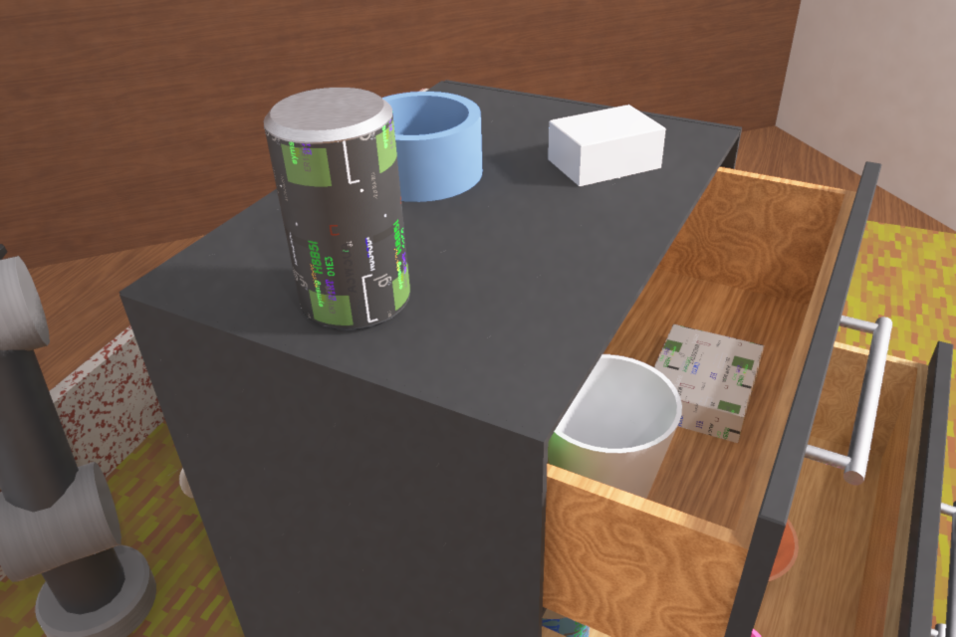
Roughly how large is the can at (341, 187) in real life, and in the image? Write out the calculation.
True size ≈ 13.2 cm
Edges: (322, 89), (370, 327)
Size in pixels = √((370 − 322)² + (327 − 89)²) = 243 px
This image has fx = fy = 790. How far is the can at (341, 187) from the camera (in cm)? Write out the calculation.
Depth = focal length × true size ÷ size in pixels = 790 × 13.2 ÷ 243 = 42.9 cm
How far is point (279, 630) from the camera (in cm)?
66.8
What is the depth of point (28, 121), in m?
2.65
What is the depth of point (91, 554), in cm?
75.1
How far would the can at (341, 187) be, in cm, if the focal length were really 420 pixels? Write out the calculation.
Depth = focal length × true size ÷ size in pixels = 420 × 13.2 ÷ 243 = 22.8 cm
